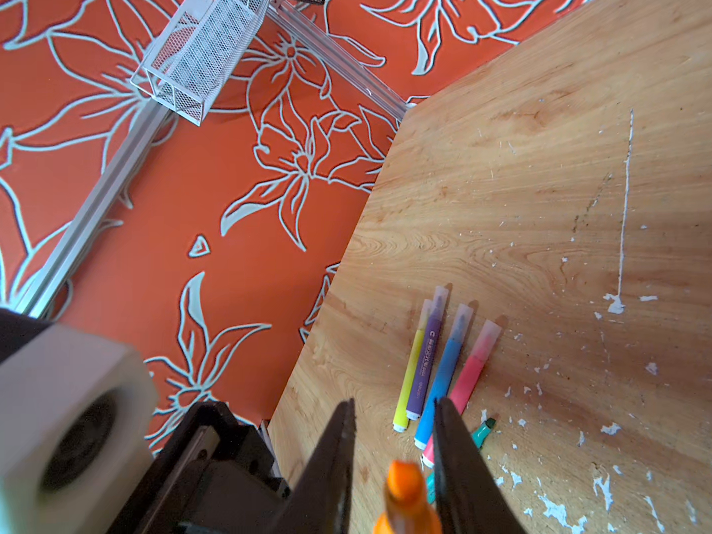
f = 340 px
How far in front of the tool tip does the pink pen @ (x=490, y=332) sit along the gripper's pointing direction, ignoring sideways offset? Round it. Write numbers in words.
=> eighteen centimetres
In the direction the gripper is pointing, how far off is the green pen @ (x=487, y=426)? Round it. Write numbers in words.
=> eleven centimetres
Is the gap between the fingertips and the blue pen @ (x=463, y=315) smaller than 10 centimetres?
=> no
